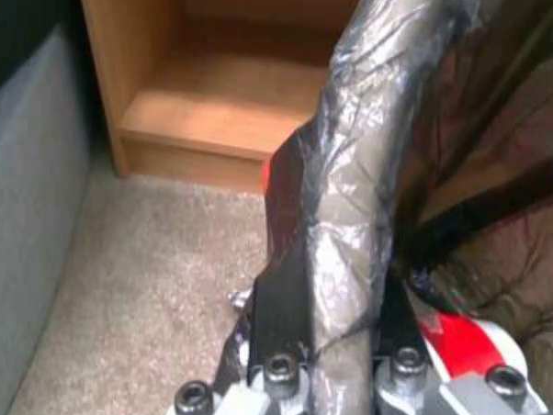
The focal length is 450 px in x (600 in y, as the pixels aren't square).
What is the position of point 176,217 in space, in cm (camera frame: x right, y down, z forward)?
(-14.0, 1.0, 63.7)

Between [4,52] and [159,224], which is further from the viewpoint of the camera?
[159,224]

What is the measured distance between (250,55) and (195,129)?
0.566 ft

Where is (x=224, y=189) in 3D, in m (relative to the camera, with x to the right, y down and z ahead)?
(-0.077, -0.019, 0.668)

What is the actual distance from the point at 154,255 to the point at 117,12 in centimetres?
24.1

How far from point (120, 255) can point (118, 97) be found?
0.164 m

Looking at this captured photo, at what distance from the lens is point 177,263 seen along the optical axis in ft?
1.928

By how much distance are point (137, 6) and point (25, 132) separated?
0.803 feet

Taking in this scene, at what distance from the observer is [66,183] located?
1.853ft

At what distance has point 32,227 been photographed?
48.4cm

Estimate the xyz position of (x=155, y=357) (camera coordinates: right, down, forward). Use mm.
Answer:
(-137, 128, 507)

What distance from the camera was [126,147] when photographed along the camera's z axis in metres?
0.665

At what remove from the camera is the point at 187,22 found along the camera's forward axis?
811 millimetres

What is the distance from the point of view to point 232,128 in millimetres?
644

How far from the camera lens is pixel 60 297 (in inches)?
21.55

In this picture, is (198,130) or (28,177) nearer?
(28,177)

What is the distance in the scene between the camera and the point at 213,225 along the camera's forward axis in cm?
62.9

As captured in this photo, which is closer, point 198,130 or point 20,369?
point 20,369

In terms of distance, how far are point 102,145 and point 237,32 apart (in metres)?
0.272

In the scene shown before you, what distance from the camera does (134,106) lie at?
66.1 centimetres

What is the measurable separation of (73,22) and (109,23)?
43 millimetres
